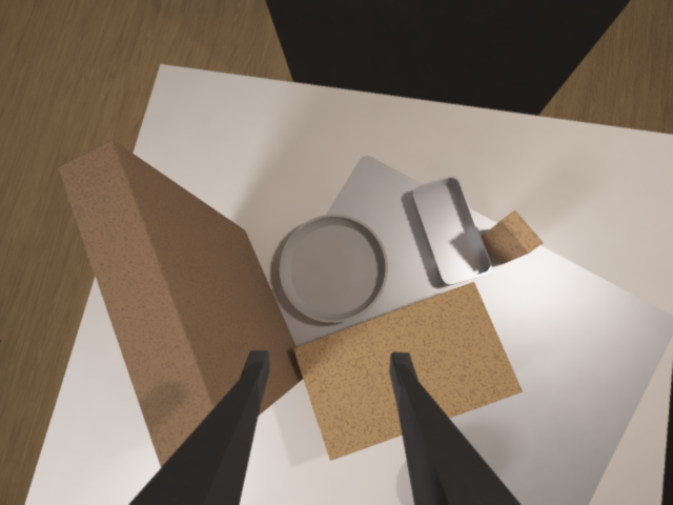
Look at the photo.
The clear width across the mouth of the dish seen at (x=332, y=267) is 11.9 cm.
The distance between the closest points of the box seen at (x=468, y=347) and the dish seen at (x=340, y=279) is 0.7 cm.
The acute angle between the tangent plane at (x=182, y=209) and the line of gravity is 0°.
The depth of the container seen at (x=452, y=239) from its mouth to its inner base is 1.9 cm.
